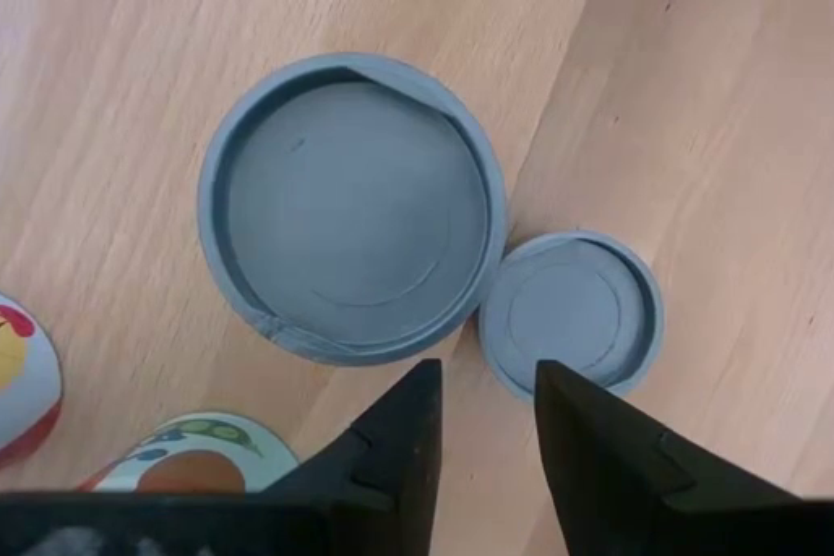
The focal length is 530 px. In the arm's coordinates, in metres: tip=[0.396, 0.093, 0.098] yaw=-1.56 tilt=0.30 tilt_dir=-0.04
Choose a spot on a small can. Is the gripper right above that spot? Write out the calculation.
Small can: at (210, 453)
Spot straight below the gripper: (460, 323)
Offset right in the image: about -0.073 m
Offset up in the image: about -0.028 m
Image right, in the arm's axes = (cos(yaw), sin(yaw)) = (cos(-1.56), sin(-1.56)) = (0.011, -1.000)
Image up, in the arm's axes = (-sin(yaw), cos(yaw)) = (1.000, 0.011)
Move = offset right * image right + offset up * image up = -0.073 * (0.011, -1.000) + (-0.028) * (1.000, 0.011) = (-0.029, 0.073) m
New position = tip + move = (0.396, 0.093) + (-0.029, 0.073) = (0.367, 0.166) m
Distance to move = sqrt((-0.029)^2 + 0.073^2) = 0.079 m
Lined up (within 0.02 m)? 0.079 >= 0.02, so no
